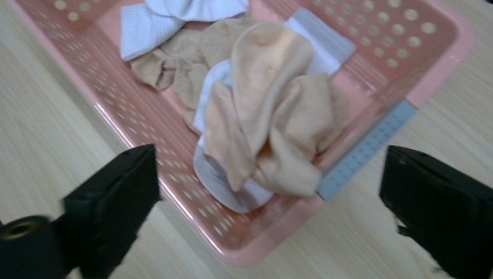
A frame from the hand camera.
The grey label strip, length end to end?
a: 12.3 cm
b: 7.8 cm
c: 19.6 cm
b
Ranking the grey label strip and the tan sock by distance from the camera, which comes out farther?
a: the tan sock
b: the grey label strip
a
The grey label strip — how wide is it in reality? Answer in centimetres.
1.1 cm
